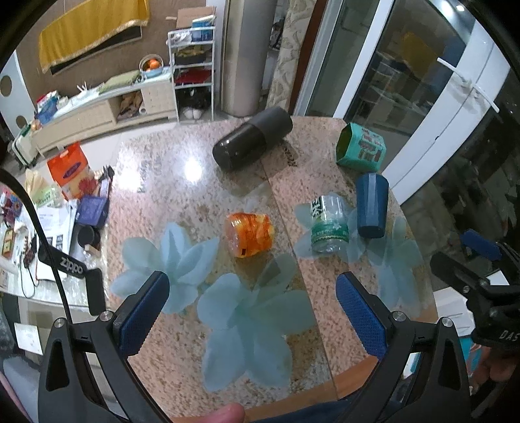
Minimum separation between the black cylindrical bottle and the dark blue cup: 17 centimetres
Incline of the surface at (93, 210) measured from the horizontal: 3 degrees
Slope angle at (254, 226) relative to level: 24 degrees
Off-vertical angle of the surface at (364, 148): 28 degrees
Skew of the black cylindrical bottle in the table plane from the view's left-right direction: 48 degrees
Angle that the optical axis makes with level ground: 60 degrees
